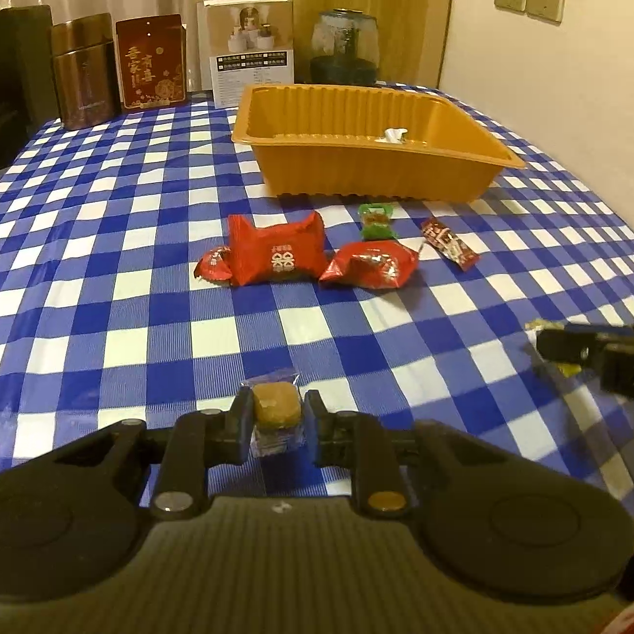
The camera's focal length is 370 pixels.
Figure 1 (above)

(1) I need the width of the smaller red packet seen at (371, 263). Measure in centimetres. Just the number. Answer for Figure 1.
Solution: 3.2
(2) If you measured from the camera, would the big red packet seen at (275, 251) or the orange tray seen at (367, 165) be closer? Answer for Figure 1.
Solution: big red packet
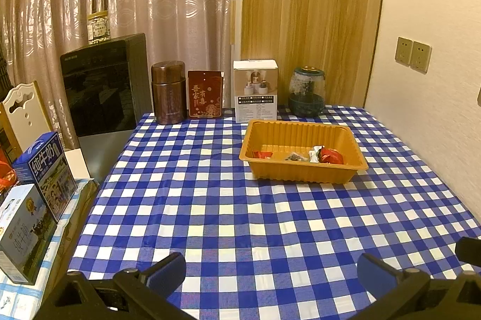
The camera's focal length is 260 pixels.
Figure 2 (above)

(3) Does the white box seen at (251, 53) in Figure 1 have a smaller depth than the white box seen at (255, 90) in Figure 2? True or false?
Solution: true
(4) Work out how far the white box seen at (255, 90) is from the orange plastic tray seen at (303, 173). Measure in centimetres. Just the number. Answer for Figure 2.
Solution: 34.8
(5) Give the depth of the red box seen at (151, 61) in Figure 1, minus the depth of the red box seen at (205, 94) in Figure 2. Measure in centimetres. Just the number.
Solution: -31.0
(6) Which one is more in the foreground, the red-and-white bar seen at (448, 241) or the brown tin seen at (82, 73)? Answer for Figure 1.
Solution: red-and-white bar
